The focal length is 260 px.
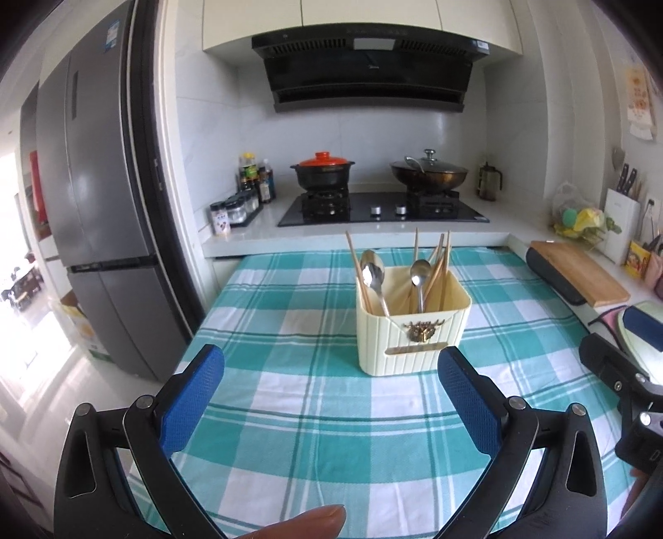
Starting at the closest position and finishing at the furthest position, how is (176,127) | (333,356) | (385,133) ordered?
(333,356)
(176,127)
(385,133)

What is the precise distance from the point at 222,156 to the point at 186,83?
37.1 centimetres

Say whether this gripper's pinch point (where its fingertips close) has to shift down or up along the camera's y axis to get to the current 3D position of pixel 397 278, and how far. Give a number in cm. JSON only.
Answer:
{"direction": "up", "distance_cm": 2.8}

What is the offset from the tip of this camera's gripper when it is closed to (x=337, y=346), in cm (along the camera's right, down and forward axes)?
(1.6, 9.2, 31.1)

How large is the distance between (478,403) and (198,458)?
0.361 m

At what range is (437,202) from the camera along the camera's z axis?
900mm

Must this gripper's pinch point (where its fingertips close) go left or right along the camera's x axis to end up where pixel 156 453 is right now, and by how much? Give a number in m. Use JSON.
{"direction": "left", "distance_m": 0.046}

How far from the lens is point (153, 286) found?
796 mm

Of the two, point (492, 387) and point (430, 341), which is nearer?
point (492, 387)

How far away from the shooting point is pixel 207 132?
30.14 inches

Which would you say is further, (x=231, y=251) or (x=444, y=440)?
(x=231, y=251)

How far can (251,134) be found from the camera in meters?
1.096

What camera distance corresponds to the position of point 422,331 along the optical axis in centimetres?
32.1

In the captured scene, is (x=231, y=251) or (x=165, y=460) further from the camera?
(x=231, y=251)

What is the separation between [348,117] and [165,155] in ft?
2.774

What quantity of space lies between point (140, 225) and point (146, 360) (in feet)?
2.655

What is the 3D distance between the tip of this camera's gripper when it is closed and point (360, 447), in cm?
24.1

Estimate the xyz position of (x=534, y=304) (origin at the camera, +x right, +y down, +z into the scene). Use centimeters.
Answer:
(49.1, 7.2, 46.4)

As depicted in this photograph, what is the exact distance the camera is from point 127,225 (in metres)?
0.679

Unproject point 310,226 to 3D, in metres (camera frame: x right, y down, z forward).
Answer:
(-0.059, -0.154, 0.812)

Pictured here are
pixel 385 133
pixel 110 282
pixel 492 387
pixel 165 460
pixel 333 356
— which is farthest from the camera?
pixel 385 133

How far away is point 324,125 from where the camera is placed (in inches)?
42.42

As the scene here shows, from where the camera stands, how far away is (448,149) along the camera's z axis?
3.557 feet

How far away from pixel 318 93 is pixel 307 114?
5.41 inches

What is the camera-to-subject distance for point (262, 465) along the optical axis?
0.832 feet

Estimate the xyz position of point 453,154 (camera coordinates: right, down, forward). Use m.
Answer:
(0.634, -0.610, 1.094)

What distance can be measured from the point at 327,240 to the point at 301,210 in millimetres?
286
